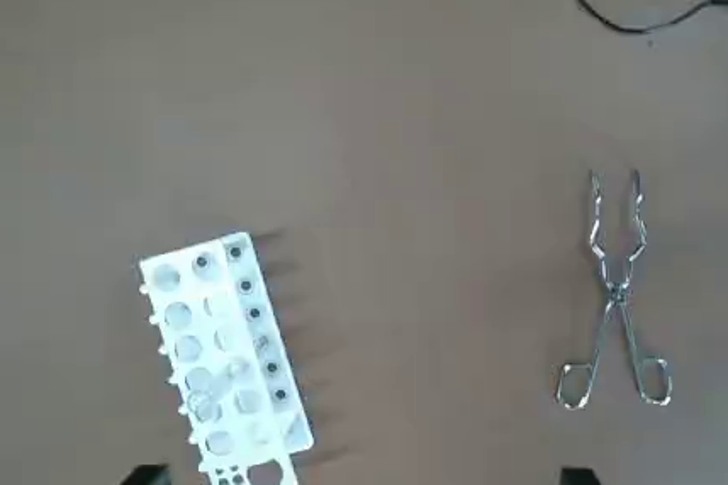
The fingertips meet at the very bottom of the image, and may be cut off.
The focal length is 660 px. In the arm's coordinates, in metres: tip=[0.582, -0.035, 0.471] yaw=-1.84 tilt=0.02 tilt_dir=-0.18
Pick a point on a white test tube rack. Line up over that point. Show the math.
White test tube rack: at (221, 373)
Spot straight below the gripper: (405, 264)
Offset right in the picture ≈ -0.151 m
Offset up in the picture ≈ -0.080 m
Picture right, in the arm's axes = (cos(yaw), sin(yaw)) = (cos(-1.84), sin(-1.84)) = (-0.266, -0.964)
Picture up, in the arm's axes = (-sin(yaw), cos(yaw)) = (0.964, -0.266)
Move = offset right * picture right + offset up * picture up = -0.151 * (-0.266, -0.964) + (-0.080) * (0.964, -0.266) = (-0.037, 0.167) m
New position = tip + move = (0.582, -0.035) + (-0.037, 0.167) = (0.545, 0.132) m
Distance to move = sqrt((-0.037)^2 + 0.167^2) = 0.171 m
Already lined up (within 0.02 m)? 0.171 >= 0.02, so no
